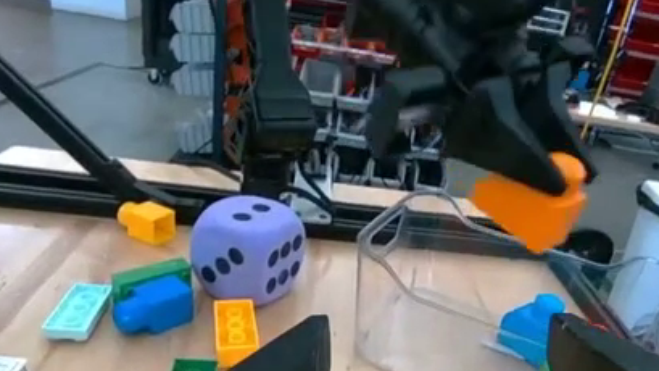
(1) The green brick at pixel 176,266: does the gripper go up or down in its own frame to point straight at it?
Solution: down
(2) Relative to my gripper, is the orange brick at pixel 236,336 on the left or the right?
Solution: left
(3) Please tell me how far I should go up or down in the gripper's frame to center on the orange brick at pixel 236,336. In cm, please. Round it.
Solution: 16 down
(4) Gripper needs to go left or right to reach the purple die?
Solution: left
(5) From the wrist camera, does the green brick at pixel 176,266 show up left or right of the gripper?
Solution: left
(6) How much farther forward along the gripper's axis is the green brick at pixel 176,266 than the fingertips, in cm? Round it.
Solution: 33
